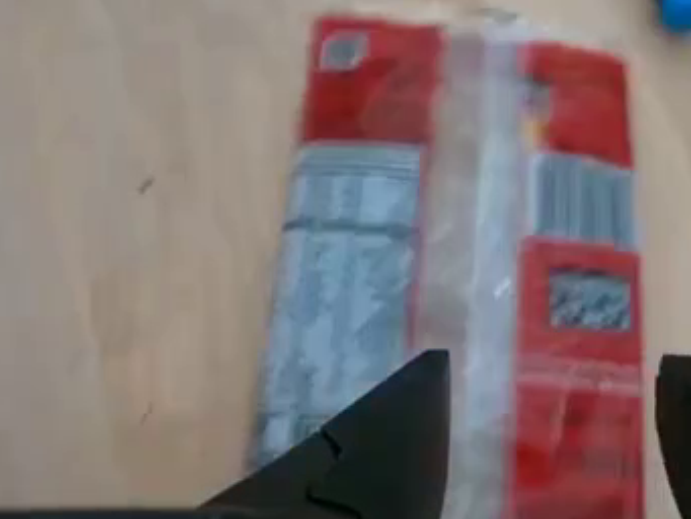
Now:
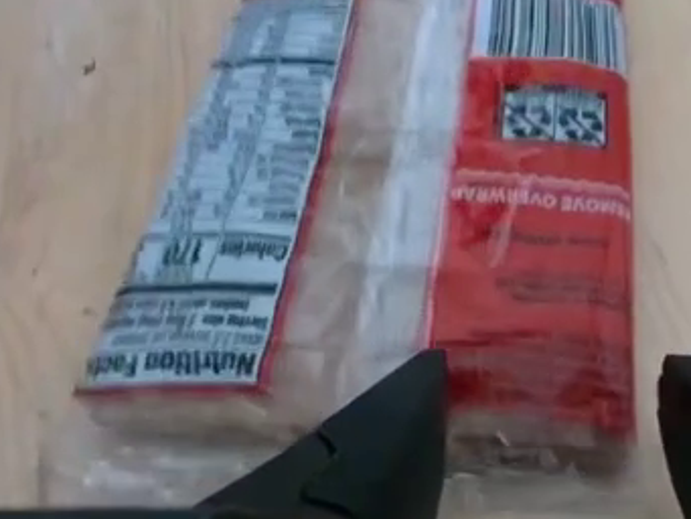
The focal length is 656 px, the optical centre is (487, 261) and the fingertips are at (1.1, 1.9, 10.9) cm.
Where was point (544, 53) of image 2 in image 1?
[581, 235]
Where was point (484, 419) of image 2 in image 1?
out of view
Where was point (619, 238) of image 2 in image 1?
[637, 416]
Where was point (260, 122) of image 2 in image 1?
[349, 296]
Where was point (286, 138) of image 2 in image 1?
[374, 315]
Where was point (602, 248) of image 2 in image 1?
[626, 426]
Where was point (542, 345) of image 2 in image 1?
[583, 508]
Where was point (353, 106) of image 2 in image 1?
[429, 283]
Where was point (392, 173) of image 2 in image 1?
[468, 355]
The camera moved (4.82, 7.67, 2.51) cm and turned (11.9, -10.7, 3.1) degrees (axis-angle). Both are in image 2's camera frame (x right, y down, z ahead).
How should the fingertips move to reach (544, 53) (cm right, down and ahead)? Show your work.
Same point in image 1: (581, 235)
Lens distortion: small
Without the rotation = (581, 235) rotated by (-11.9, 10.7, -3.1) degrees = (716, 366)
Shift in y = 366 − 53 = 313 px
Pixels from centre = 366 − 261 = 105 px
Depth = (focal length × move down − pixels from centre × move ahead) ÷ shift = (656 × 7.67 − 105 × 2.51) ÷ 313 = (5031.52 − 263.55) ÷ 313 = 4767.97 ÷ 313 = 15.2 cm
Right of the camera = (x − centre x) × depth ÷ focal length = (544 − 487) × 15.2 ÷ 656 = 1.3 cm
Down from the camera = (y − centre y) × depth ÷ focal length = (53 − 261) × 15.2 ÷ 656 = -4.8 cm
From the fingertips = (right, down, depth) − fingertips = (1.3, -4.8, 15.2) − (1.1, 1.9, 10.9) = (0.2, -6.7, 4.3) cm
If I closed now, would that point be between the fingertips? no
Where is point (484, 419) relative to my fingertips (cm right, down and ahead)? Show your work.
Same point in image 1: out of view, so can't triangulate
Depth ≈ 10.9 cm
Right of the camera = (x − centre x) × depth ÷ focal length = (484 − 487) × 10.9 ÷ 656 = 0.0 cm
Down from the camera = (y − centre y) × depth ÷ focal length = (419 − 261) × 10.9 ÷ 656 = 2.6 cm
From the fingertips = (right, down, depth) − fingertips = (0.0, 2.6, 10.9) − (1.1, 1.9, 10.9) = (-1.1, 0.7, 0.0) cm
If I closed now, would that point be between the fingertips? yes
